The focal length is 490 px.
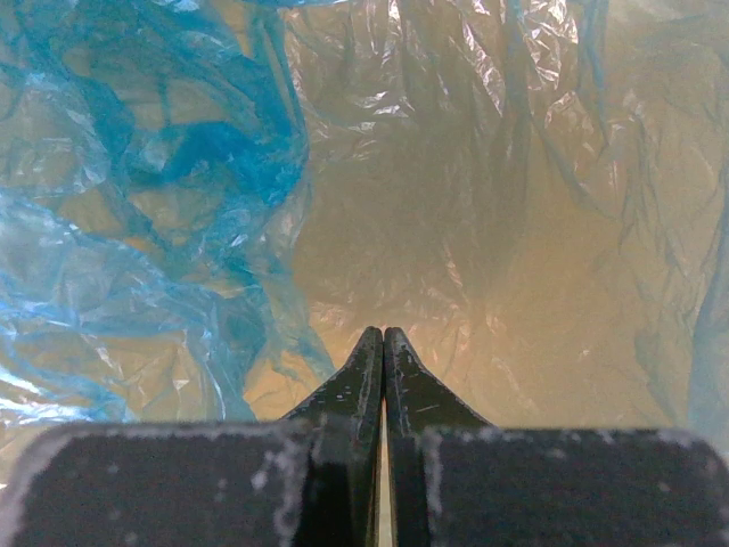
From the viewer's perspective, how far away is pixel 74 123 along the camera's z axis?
178mm

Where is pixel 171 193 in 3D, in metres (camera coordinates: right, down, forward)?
(-0.071, -0.030, 0.184)

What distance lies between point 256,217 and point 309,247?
23mm

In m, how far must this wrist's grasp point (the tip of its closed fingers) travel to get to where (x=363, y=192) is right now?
0.060

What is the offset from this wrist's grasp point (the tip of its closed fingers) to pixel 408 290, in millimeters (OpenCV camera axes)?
(12, -11, 39)

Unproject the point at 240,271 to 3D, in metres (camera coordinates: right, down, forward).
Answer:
(-0.047, -0.001, 0.189)

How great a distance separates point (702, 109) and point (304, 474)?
0.693 feet

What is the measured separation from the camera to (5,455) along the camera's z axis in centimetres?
19.2

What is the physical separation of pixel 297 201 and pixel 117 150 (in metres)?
0.067

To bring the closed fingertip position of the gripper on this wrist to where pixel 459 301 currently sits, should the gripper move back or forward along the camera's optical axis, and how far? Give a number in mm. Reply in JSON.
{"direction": "forward", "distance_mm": 41}

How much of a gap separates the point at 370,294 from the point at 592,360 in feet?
0.293

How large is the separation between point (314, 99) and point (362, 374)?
11.6cm

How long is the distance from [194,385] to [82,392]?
0.042 m

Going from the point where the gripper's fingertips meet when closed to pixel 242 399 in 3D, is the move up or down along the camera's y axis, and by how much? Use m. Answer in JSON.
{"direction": "down", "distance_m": 0.030}

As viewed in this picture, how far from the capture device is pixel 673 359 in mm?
182

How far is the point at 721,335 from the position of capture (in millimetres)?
181

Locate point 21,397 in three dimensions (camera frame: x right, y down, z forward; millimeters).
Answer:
(-129, 47, 188)

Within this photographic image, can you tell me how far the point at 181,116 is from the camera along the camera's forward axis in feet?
0.582

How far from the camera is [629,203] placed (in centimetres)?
18.5

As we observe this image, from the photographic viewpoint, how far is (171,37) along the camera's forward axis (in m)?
0.169

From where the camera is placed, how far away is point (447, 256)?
0.621ft

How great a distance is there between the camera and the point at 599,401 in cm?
18.1
